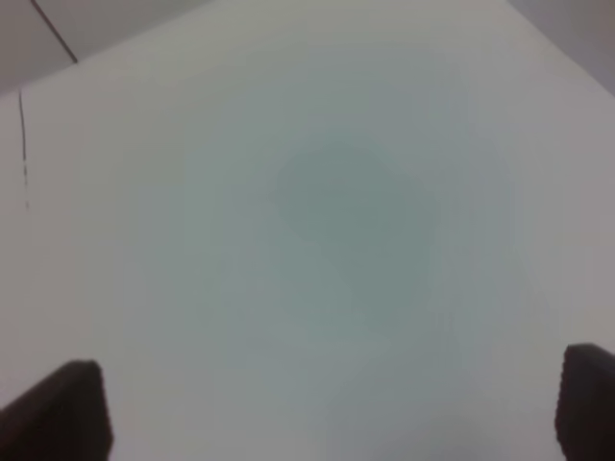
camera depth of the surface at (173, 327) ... 40.7 cm.
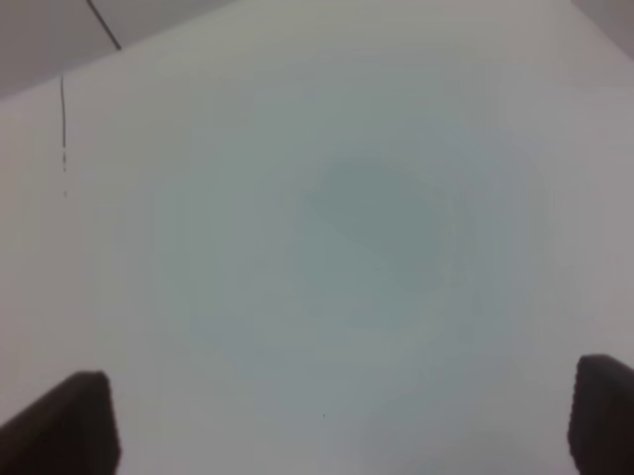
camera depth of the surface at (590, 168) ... 40.6 cm.
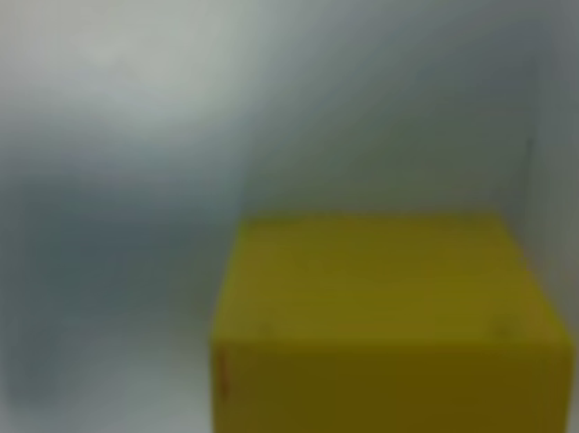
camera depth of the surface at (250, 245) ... 12.8 cm.
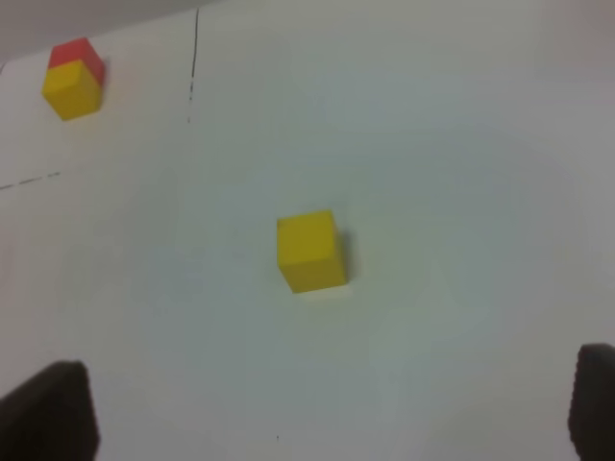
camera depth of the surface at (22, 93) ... 65.7 cm.
